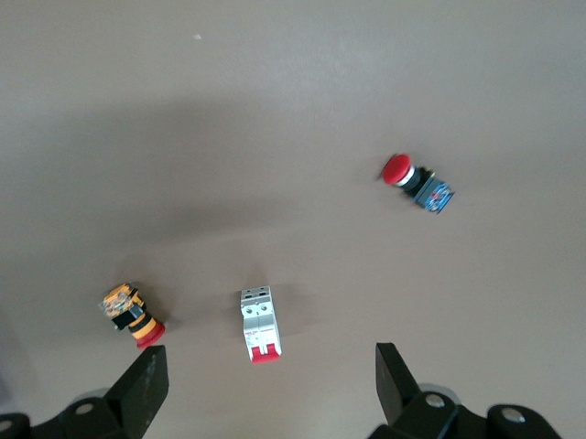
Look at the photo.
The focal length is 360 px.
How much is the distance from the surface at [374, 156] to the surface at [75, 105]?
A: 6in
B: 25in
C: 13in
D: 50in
C

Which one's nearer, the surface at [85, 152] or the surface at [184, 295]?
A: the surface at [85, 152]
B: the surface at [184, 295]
A

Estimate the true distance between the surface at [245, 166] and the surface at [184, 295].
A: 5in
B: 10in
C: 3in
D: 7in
D

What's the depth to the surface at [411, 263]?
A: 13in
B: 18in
B

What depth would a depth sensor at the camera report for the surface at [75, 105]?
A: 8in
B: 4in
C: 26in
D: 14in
D

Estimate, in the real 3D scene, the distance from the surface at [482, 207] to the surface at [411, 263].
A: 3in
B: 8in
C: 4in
C

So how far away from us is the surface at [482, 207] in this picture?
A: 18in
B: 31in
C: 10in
A

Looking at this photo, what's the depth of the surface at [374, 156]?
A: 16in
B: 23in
A

